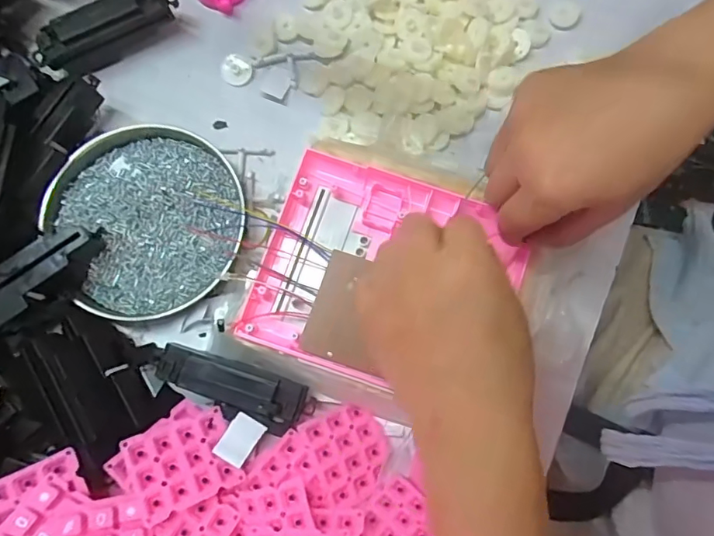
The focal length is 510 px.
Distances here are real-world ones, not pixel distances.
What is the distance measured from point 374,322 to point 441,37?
246 millimetres

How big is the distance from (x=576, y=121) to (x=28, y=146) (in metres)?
0.346

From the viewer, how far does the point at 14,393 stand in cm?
33.1

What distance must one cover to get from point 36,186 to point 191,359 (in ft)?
0.523

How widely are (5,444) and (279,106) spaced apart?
0.286 meters

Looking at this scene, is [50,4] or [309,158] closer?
[309,158]

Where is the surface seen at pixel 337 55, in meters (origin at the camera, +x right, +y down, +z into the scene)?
(-0.014, -0.165, 0.395)

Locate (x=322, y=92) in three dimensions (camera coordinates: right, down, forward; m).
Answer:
(-0.026, -0.135, 0.394)

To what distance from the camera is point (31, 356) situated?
0.341 metres

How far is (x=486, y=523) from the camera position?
22.1cm

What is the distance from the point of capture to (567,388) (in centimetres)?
34.3

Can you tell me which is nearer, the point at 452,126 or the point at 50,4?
the point at 452,126

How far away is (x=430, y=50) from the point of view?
37.9 centimetres

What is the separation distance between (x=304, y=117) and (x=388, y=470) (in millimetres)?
262

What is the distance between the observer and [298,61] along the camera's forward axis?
1.307ft

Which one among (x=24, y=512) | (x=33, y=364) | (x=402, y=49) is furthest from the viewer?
(x=402, y=49)

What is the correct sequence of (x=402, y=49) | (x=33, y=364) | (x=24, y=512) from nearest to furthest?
(x=24, y=512), (x=33, y=364), (x=402, y=49)

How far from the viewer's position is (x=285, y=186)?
15.10 inches

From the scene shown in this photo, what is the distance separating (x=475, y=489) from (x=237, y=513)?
0.163 metres

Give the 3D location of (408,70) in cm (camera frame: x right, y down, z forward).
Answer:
(3.9, -14.9, 38.1)

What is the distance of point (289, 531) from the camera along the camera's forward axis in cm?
30.2

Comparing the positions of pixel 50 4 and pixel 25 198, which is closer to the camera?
pixel 25 198

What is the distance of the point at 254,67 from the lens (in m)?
0.401
